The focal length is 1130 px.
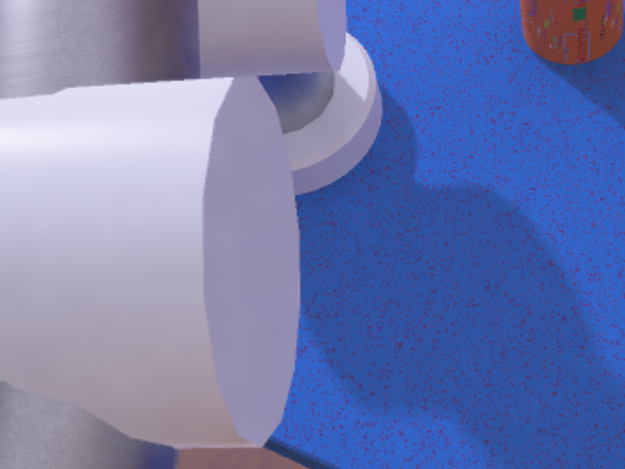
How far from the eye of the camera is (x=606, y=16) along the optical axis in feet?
2.26

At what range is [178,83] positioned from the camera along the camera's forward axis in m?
0.28

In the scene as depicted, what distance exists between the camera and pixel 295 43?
1.995ft

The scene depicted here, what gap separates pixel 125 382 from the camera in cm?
25.6

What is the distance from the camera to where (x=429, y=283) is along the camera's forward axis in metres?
0.67

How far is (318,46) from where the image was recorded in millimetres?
608

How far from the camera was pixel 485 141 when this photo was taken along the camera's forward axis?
712 millimetres

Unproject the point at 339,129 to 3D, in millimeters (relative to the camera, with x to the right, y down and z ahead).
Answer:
(17, -65, 697)

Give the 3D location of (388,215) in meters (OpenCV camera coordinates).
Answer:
(0.047, -0.012, 0.700)

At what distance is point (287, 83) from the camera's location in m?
0.66

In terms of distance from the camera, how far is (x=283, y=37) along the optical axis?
0.61 meters
